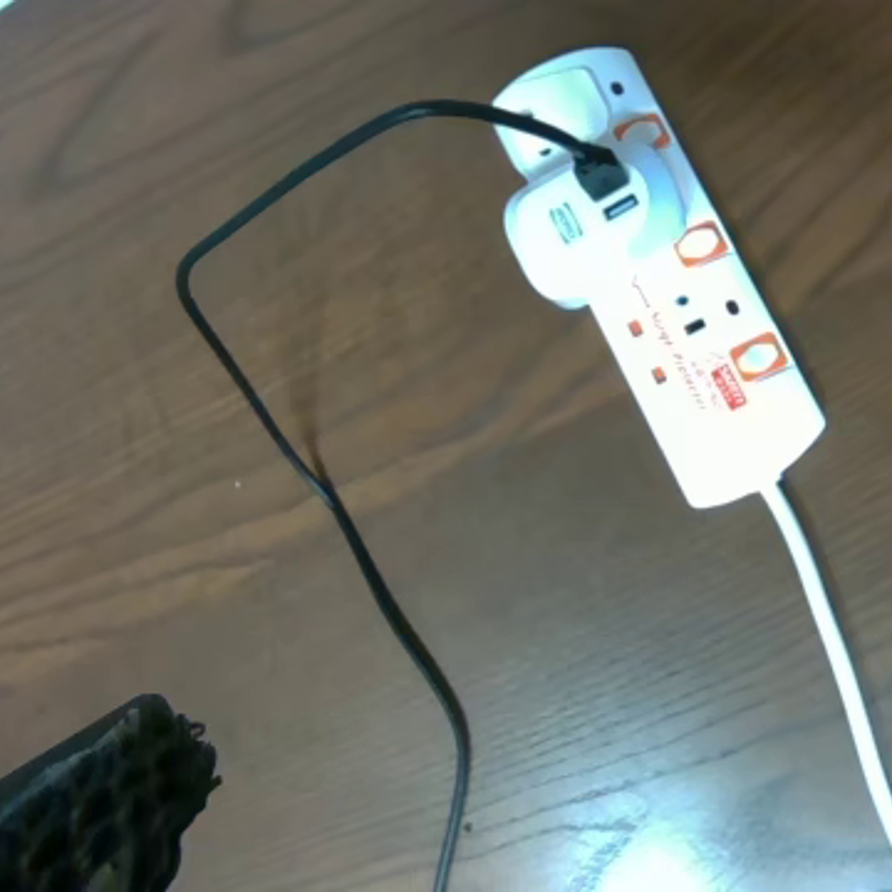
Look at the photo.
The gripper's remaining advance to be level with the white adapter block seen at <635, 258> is 24.5 cm.
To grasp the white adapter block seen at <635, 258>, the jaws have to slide right.
